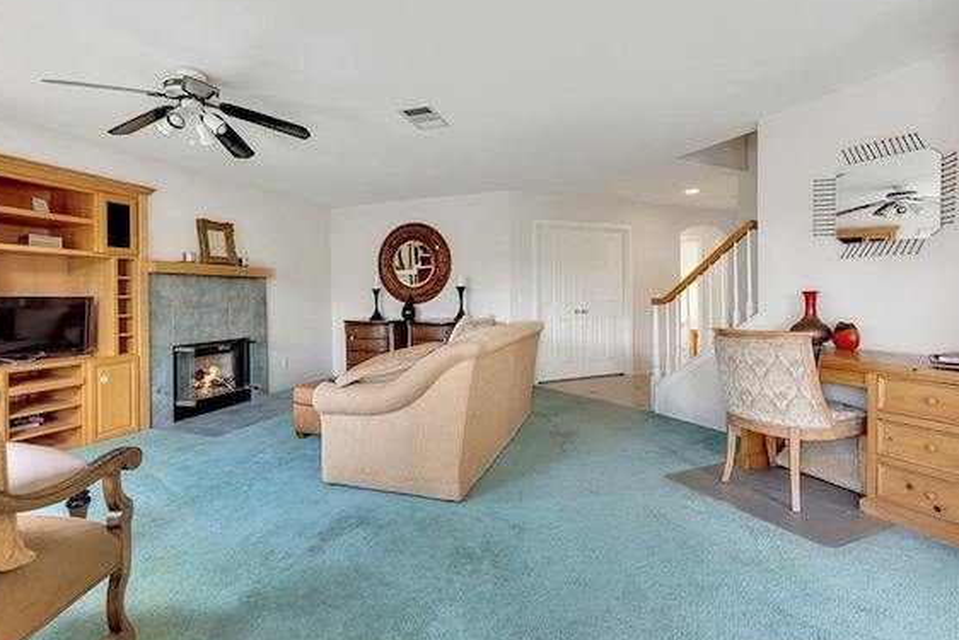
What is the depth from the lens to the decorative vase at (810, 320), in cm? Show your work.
Edges: (813, 289), (813, 344)
Physical size across the line of sight: about 34.2 cm
Size in the image = 344 - 289 = 55 px
Focal length: about 470 px
Depth = focal length * physical size / size in the image = 470 * 34.2 / 55 = 292.3 cm
